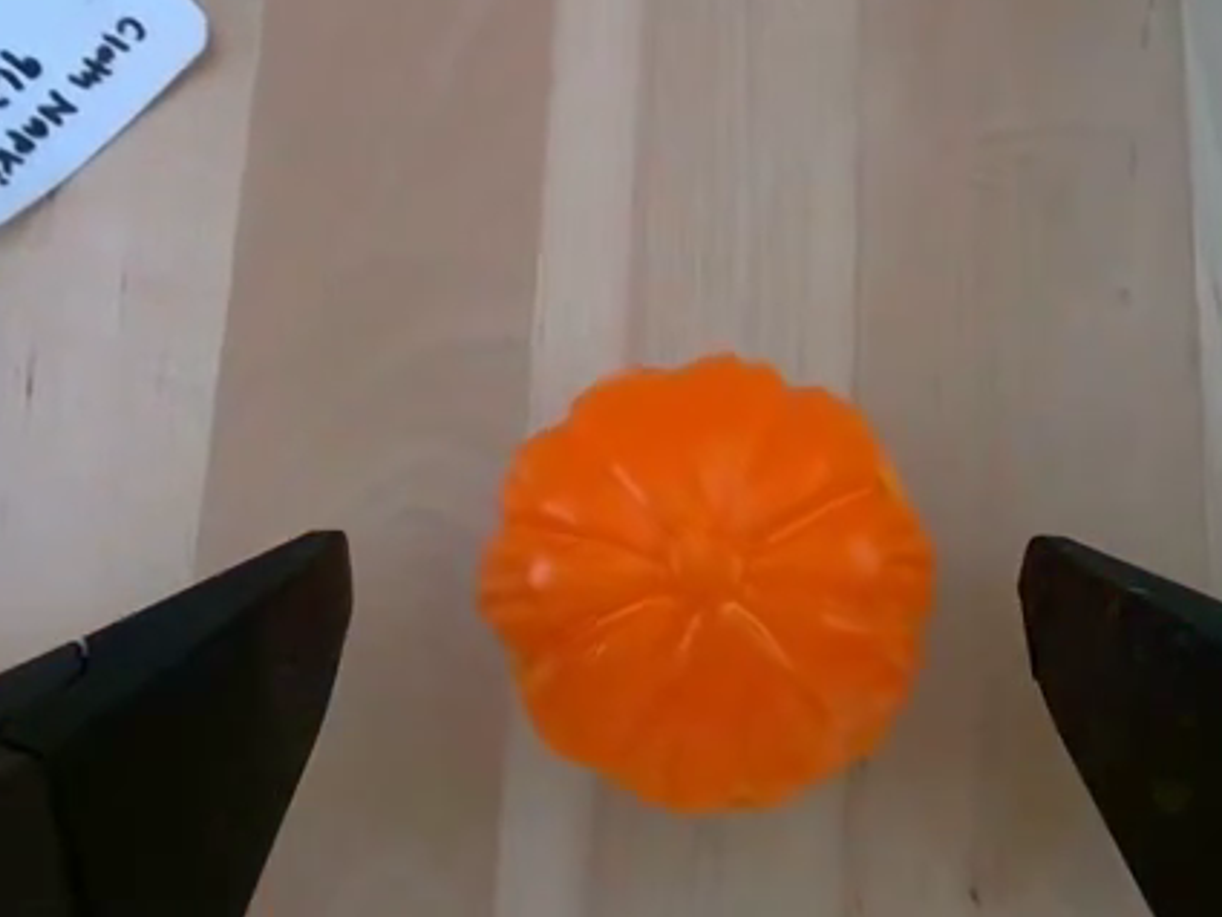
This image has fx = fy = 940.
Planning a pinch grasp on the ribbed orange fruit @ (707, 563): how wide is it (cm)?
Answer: Around 4.6 centimeters, I'd say.
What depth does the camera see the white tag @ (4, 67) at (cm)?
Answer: Roughly 14.2 centimeters from the viewpoint.
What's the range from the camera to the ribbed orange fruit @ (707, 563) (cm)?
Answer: Its depth is about 9.1 centimeters.
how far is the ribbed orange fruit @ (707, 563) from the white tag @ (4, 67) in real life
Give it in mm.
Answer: The distance is about 132 millimeters.
